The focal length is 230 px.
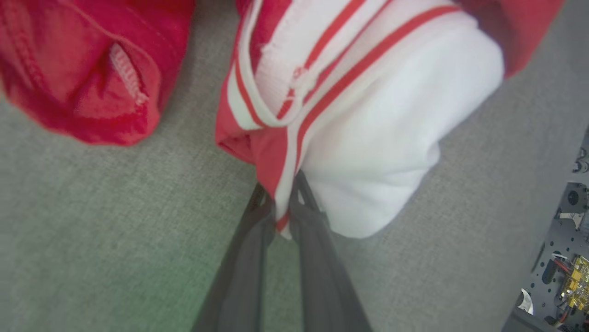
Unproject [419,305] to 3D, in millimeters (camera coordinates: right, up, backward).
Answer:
(63, -73, -110)

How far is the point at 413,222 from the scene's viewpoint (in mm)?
110

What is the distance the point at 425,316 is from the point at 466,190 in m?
0.07

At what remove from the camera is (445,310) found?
4.39 inches

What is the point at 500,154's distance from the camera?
11.1cm

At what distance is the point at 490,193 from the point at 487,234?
22 millimetres

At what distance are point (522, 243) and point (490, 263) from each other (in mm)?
23

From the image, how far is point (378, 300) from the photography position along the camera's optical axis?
0.364 ft

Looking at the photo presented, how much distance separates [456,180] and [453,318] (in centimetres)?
7.2

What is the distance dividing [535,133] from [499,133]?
0.03 metres

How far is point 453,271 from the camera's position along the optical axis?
0.11 meters

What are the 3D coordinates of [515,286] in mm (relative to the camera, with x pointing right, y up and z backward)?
(123, -70, -118)

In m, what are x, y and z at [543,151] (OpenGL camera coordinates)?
(0.136, 0.005, -0.116)

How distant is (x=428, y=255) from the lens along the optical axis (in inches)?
4.33

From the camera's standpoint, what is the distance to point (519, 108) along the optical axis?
11.2 centimetres

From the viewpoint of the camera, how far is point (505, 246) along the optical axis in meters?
0.12

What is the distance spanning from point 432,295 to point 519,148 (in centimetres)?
8.8

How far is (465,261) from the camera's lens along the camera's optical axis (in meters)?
0.11
